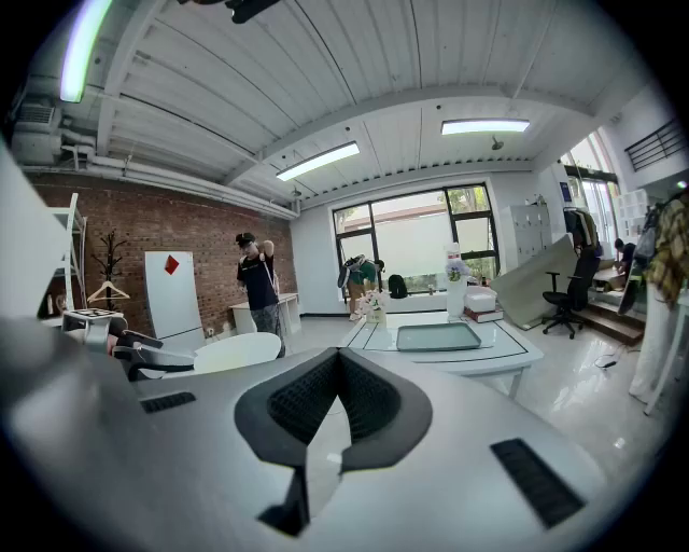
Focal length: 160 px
Input: Need depth of the surface at [298, 148] from the camera. [meters]
Output: About 1.97 m.
Input: Determine whether the surface at [318, 202] is positioned farther from the camera than the surface at [265, 328].
Output: Yes.
Input: What's the depth of the surface at [303, 343] in this frame (meters)?
Output: About 2.50 m.
Input: Give me the depth of the surface at [426, 265]. [meters]
Output: About 3.22 m.
